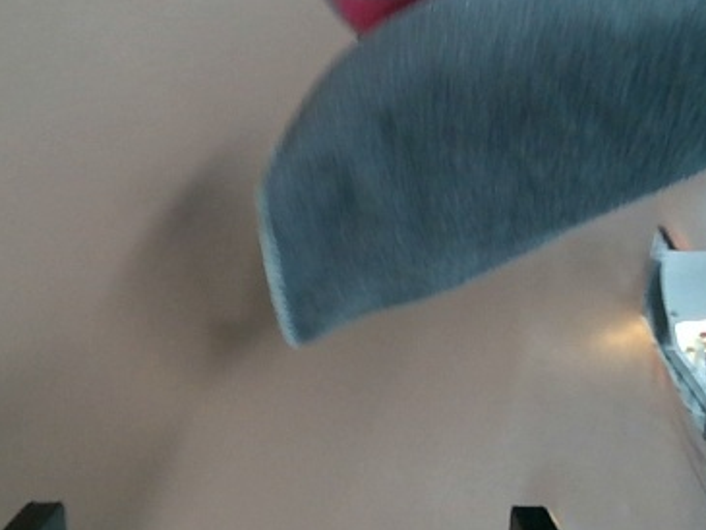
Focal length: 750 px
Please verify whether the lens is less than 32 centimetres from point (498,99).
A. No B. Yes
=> B
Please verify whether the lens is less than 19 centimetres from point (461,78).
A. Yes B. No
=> B
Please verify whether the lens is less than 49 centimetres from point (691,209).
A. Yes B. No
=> B
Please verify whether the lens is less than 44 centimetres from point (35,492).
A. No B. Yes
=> B
